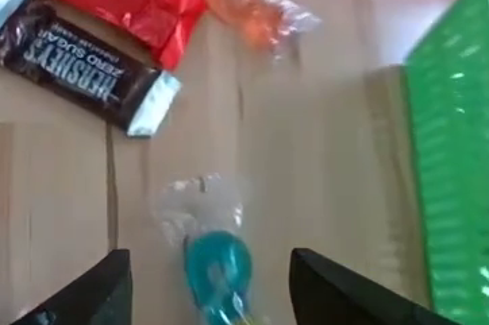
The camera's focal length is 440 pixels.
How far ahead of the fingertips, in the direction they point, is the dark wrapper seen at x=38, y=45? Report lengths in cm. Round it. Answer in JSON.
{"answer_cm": 7}
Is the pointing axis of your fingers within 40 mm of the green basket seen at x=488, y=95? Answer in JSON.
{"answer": false}
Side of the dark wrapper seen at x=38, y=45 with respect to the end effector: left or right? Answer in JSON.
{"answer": "left"}
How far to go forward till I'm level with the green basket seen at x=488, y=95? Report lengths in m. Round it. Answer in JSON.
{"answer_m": 0.06}
